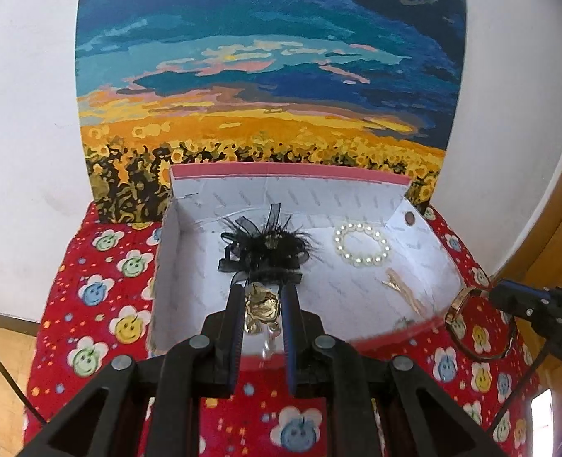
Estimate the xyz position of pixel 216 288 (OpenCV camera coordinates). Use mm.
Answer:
(-60, 55, 226)

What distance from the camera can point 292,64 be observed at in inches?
8.72

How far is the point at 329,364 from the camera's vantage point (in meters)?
0.069

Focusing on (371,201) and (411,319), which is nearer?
(411,319)

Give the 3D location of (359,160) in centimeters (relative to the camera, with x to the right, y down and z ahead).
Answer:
(10.1, -8.6, 30.3)

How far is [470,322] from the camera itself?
8.92 inches

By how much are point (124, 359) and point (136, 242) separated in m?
0.231

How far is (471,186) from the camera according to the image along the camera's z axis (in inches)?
17.02

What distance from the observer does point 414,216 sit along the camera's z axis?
0.946 feet

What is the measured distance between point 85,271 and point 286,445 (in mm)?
254

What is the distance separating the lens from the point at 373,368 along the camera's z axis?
68mm

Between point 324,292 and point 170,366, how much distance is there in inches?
7.75

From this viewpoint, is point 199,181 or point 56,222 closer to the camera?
point 199,181

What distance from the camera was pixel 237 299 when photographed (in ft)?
0.336

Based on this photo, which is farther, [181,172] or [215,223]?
[215,223]

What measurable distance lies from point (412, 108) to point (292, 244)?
0.239 m

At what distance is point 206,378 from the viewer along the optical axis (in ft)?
0.204

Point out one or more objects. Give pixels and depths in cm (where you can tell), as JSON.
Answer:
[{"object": "gold brooch", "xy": [261, 310], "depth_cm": 13.2}, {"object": "black feather hairpiece", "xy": [265, 244], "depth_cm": 22.6}, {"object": "sunflower-field painting", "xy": [269, 70], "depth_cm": 22.1}, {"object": "pearl bracelet", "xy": [362, 244]}, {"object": "gold clip", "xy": [401, 290], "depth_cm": 25.3}, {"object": "open pink box", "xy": [348, 173], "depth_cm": 26.4}]
